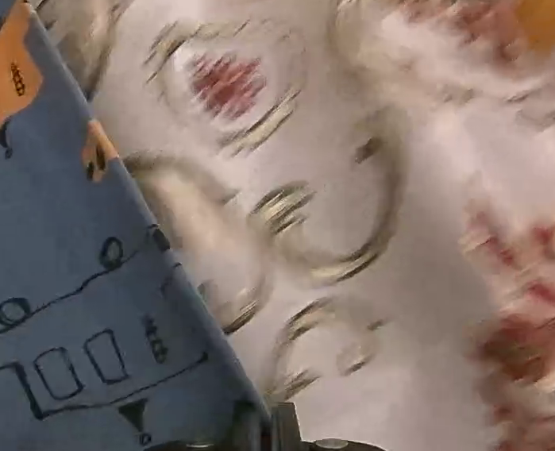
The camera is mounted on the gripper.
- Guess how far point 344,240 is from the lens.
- That's 8.9 in.
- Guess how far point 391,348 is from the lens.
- That's 8.2 in.
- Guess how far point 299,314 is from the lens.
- That's 8.2 in.
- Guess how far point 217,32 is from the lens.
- That's 9.6 in.
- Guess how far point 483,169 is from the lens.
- That's 8.7 in.
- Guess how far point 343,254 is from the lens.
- That's 8.8 in.
